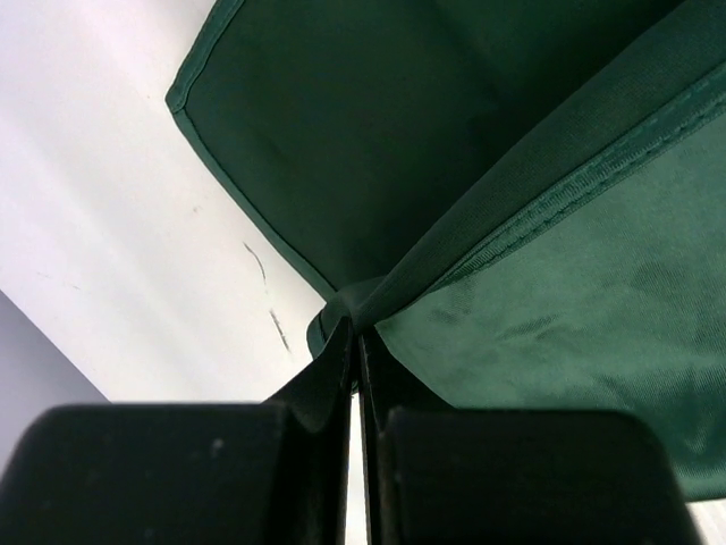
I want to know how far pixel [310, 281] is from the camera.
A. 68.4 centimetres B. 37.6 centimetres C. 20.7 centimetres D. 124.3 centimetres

C

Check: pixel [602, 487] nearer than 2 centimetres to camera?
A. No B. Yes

A

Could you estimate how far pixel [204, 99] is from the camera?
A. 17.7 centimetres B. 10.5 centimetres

A

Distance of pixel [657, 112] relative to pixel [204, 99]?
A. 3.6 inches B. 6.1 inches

B

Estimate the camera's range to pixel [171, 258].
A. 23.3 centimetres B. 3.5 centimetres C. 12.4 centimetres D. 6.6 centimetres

A

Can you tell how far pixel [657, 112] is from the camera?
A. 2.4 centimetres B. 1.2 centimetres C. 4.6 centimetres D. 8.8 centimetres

D

